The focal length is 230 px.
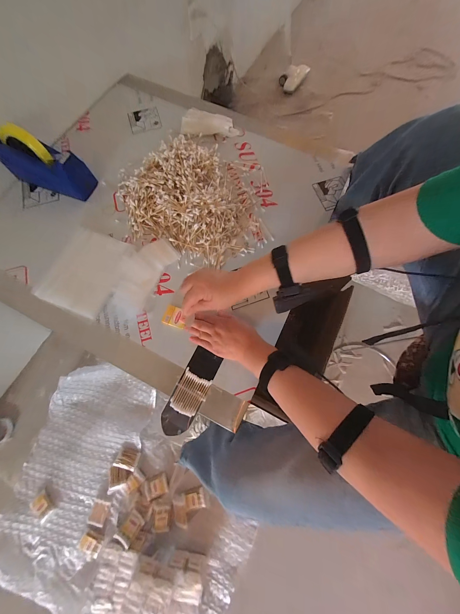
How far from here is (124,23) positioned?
2.856ft

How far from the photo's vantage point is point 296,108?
1269mm

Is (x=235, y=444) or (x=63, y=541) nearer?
(x=235, y=444)

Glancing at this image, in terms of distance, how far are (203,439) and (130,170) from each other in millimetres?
766

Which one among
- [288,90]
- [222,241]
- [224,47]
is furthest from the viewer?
[288,90]

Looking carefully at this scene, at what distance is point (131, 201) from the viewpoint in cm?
54.7

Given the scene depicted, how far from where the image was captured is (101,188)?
59.4cm

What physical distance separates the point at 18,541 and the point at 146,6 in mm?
1854

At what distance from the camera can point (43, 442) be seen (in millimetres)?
800

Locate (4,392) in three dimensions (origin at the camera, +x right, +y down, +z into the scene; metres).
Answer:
(-0.852, 0.323, 0.850)

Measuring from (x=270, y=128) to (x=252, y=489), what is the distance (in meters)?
1.644

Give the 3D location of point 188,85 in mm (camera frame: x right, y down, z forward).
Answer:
(-210, -1123, 1142)

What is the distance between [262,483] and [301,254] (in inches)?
14.36

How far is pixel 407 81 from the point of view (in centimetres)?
139.9

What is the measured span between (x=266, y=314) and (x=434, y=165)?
1.226ft

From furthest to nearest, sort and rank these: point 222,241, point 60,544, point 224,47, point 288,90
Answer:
point 288,90
point 224,47
point 60,544
point 222,241

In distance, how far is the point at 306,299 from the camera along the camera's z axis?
0.382 meters

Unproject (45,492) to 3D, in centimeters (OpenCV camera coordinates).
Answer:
(-61.2, 61.6, 74.9)

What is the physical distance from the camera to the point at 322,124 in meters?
1.313

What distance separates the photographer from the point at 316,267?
355 millimetres

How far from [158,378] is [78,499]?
68.4 centimetres

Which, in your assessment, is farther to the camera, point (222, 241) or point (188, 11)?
point (188, 11)

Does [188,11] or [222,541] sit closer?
[222,541]
